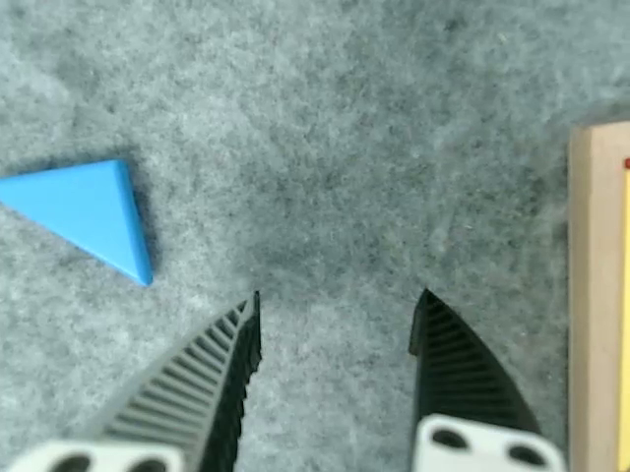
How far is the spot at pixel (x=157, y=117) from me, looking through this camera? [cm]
About 11.3 centimetres.
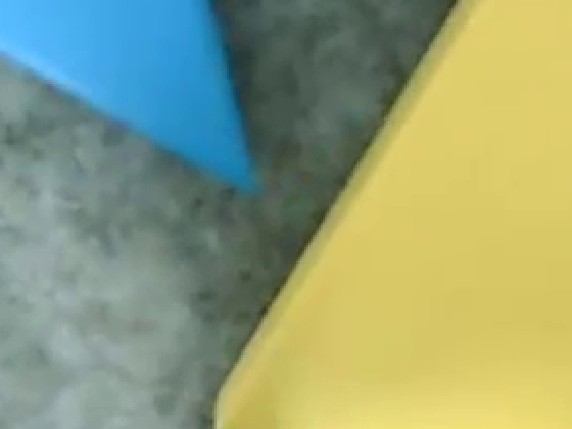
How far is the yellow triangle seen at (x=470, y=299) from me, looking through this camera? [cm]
About 10.6 centimetres.
